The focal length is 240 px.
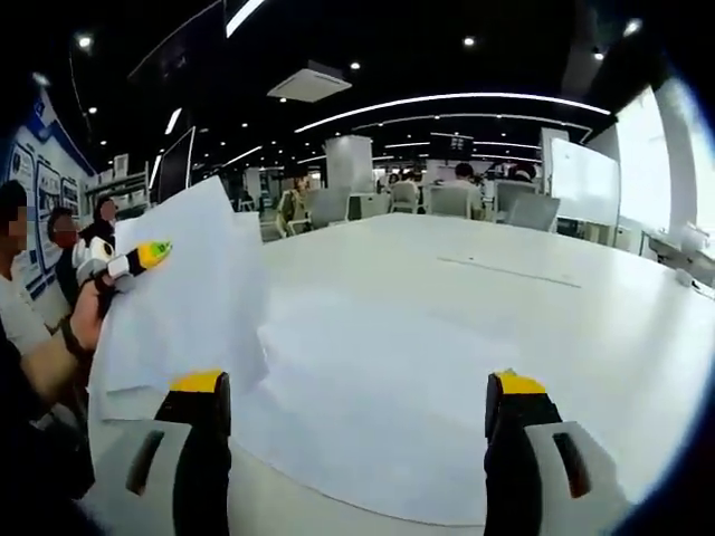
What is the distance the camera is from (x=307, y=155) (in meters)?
5.046

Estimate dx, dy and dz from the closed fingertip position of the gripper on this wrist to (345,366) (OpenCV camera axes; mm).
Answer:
(-22, 24, 57)

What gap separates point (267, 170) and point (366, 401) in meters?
5.645

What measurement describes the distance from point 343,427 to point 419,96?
458.1 cm

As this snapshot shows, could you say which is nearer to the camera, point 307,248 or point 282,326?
point 282,326

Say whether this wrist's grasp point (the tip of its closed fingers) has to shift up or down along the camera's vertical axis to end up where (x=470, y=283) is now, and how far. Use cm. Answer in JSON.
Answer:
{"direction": "up", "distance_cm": 3.8}

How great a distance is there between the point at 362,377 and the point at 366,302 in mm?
130

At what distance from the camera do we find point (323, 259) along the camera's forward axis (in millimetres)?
468

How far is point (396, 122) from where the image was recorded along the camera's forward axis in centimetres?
488.7

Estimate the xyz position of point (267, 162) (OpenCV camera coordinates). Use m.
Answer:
(-2.100, -2.528, 4.745)

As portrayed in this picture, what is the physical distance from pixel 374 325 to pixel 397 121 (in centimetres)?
597.1

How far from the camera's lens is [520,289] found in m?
0.292

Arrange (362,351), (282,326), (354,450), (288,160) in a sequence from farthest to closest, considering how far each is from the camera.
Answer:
(288,160), (282,326), (362,351), (354,450)

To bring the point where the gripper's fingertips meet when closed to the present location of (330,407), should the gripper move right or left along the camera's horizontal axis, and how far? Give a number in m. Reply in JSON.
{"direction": "left", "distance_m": 0.031}

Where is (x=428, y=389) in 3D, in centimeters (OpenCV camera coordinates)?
(5.3, 8.8, 15.5)

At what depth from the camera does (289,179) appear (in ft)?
16.452

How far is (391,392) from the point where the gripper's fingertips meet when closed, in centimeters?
4.6

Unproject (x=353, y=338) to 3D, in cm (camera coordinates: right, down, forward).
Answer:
(-0.4, 6.5, 22.2)

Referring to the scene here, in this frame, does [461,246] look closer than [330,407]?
No

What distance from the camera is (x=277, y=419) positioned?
13.1cm

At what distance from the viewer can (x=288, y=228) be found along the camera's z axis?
2306mm

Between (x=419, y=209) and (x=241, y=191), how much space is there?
13.044 feet

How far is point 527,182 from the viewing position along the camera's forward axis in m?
1.527

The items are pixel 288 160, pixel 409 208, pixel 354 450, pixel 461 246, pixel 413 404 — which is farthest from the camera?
pixel 288 160

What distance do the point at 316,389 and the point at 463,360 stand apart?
0.125m

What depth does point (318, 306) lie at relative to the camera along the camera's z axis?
0.287m

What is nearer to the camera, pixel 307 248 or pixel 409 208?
pixel 307 248
